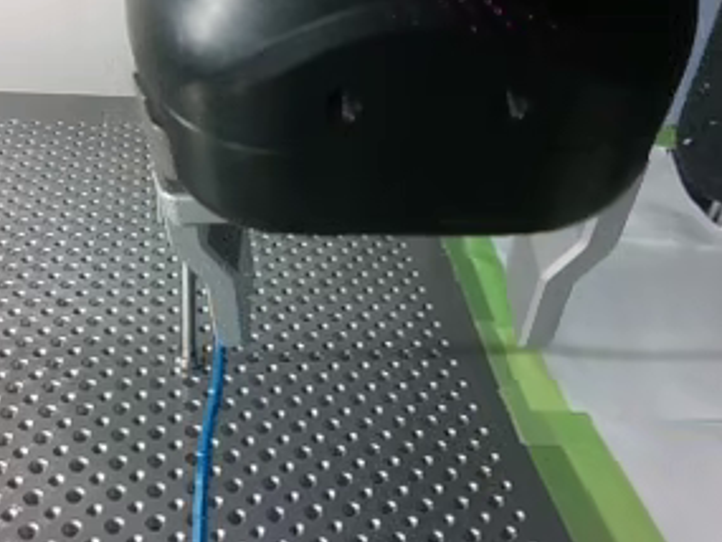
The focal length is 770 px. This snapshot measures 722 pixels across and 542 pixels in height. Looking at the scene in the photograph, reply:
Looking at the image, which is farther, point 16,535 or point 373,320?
point 373,320

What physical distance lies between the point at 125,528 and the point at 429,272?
0.305m

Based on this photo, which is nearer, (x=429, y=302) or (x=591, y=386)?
(x=591, y=386)

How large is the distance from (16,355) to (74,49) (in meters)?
0.861

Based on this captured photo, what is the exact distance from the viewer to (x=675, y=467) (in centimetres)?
46.2

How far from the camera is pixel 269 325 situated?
20.23 inches

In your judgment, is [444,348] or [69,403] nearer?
[69,403]

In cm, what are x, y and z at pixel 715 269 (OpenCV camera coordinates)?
(30.4, -0.1, 68.1)

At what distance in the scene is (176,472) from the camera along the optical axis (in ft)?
1.329

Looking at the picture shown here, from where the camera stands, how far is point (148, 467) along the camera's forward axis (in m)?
0.403

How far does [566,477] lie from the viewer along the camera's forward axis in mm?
441

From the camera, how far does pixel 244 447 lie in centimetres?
42.4

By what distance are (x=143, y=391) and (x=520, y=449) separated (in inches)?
8.86

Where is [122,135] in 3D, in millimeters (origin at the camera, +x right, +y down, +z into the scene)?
(-220, -125, 709)

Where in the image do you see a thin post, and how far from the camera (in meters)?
(186, 322), 0.452 meters

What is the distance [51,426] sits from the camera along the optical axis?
41.6 centimetres

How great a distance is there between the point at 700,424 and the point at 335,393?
0.234 metres

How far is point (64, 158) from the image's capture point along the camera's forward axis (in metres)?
0.660
